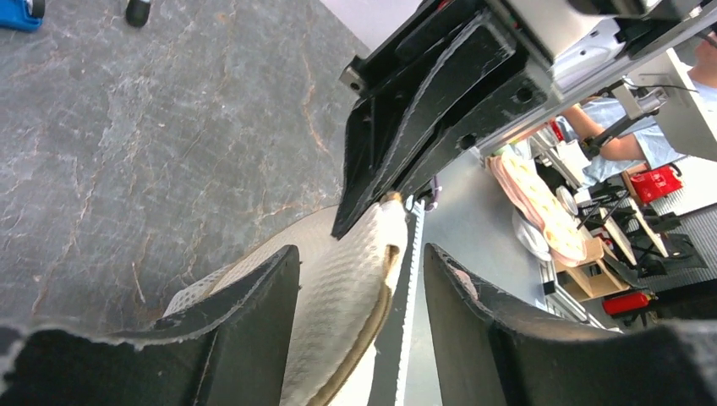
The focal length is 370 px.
L/R of the blue toy car at (28, 20) w.r.t. gripper	left
TCP approach distance the blue toy car at (28, 20)	23 cm
